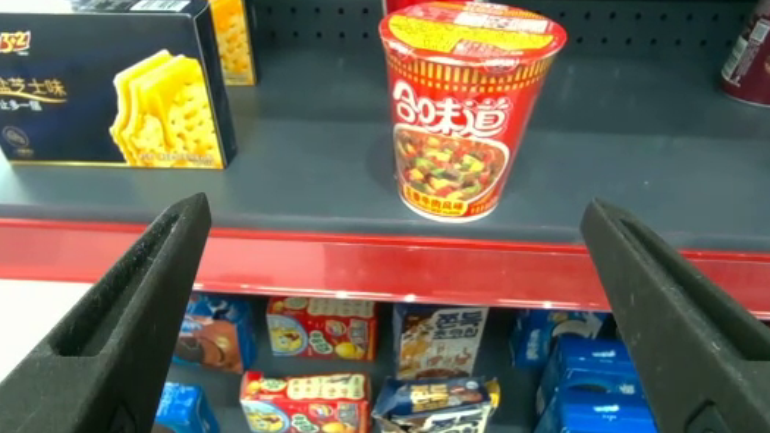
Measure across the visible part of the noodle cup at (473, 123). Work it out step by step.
Actual size ≈ 12.1 cm
Endpoints: (473, 3), (473, 216)
Apparent size = 216 - 3 = 213 px
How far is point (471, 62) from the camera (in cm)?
21.8
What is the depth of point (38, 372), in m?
0.074
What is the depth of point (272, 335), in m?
0.649
